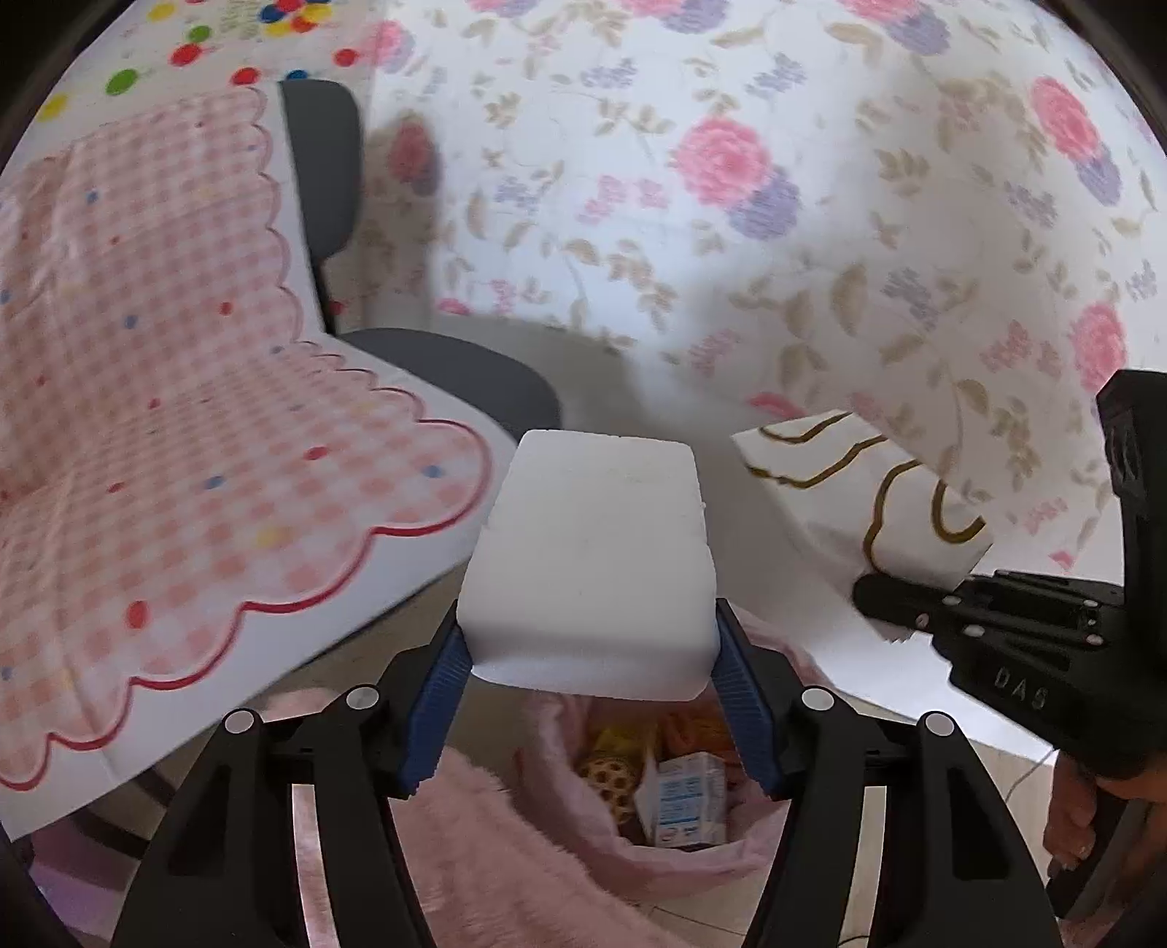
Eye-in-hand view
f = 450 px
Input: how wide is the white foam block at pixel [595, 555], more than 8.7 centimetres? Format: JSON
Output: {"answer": false}
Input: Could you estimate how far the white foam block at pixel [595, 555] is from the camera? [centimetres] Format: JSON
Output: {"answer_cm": 11.8}
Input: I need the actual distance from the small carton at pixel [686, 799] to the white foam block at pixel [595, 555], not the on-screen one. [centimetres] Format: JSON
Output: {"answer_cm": 40.2}
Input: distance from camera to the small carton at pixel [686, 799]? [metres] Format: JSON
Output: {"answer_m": 0.376}
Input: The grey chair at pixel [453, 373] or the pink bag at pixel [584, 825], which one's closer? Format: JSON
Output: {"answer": "pink bag"}
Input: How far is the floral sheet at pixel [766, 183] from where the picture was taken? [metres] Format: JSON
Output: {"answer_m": 0.361}
